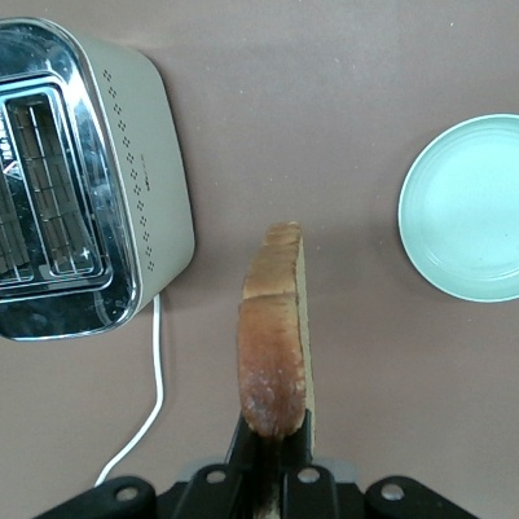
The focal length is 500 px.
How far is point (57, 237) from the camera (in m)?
0.41
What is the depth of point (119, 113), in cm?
40.2
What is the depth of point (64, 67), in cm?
36.0
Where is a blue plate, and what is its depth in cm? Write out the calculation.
Location: (496, 198)
Edges: (495, 115), (495, 300)
Apparent size = 300 − 115 = 185 px
Actual size ≈ 19.8 cm
Depth = focal length × actual size ÷ apparent size = 500 × 19.8 ÷ 185 = 53.5 cm
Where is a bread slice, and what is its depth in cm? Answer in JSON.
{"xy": [273, 337], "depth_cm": 13.6}
